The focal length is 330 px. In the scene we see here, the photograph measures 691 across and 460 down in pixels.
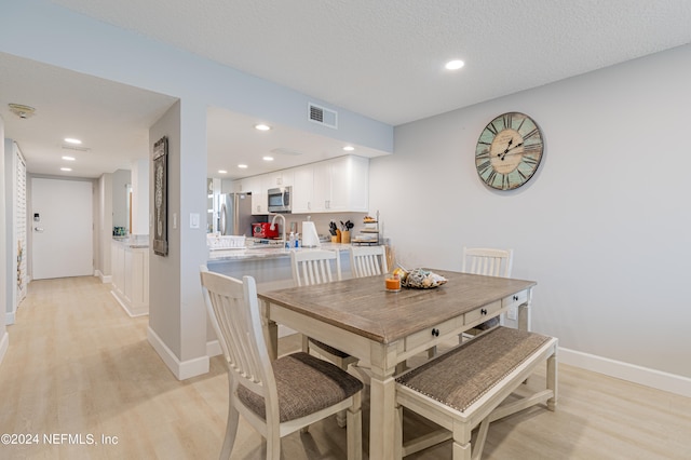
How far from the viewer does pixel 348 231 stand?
15.7ft

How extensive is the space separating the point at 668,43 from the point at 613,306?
6.33 feet

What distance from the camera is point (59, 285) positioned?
19.0 feet

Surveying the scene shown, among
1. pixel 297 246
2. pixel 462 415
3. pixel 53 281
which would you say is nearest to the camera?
pixel 462 415

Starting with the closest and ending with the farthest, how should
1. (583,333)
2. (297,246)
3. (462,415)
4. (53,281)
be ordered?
(462,415) < (583,333) < (297,246) < (53,281)

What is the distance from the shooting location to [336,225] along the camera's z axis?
5.12m

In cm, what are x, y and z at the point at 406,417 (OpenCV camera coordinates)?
(37, 115, 200)

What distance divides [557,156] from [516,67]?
0.85 metres

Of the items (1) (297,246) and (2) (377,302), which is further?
(1) (297,246)

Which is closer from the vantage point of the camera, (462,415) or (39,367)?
(462,415)

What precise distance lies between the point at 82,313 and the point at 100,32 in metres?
3.58

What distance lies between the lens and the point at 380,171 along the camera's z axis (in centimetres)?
437

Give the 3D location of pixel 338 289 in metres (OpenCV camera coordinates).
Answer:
(-0.04, 0.37, 2.02)

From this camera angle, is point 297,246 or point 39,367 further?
point 297,246

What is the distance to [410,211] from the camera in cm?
400

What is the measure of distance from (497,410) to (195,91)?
295 centimetres

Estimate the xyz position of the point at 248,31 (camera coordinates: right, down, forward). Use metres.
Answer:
(-0.64, -1.31, 2.16)

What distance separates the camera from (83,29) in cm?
202

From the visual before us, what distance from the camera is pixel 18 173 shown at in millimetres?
4090

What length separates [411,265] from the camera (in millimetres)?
3984

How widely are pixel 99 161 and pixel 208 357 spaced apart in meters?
3.90

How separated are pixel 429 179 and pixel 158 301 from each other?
10.0 ft

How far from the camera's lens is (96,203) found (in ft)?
22.2
